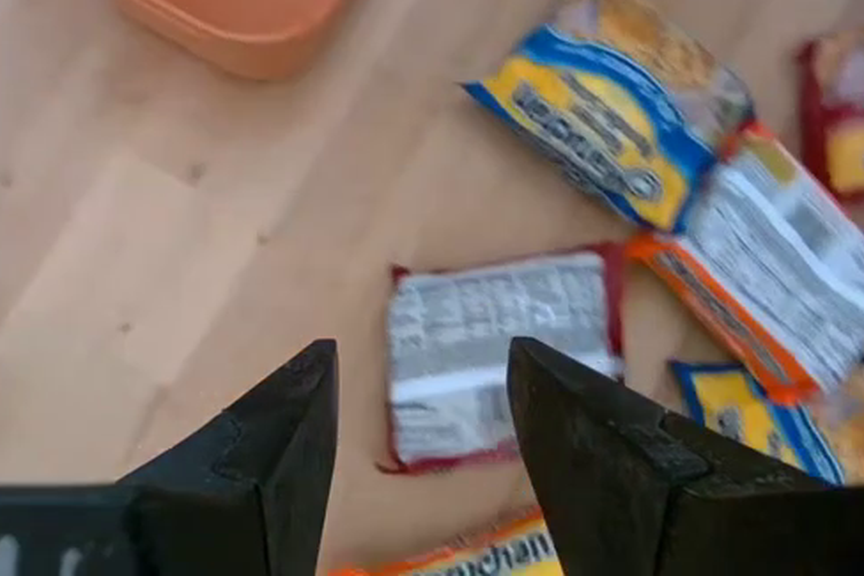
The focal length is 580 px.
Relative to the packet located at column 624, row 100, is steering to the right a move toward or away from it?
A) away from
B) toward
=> B) toward
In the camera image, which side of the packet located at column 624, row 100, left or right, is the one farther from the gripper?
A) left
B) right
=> B) right
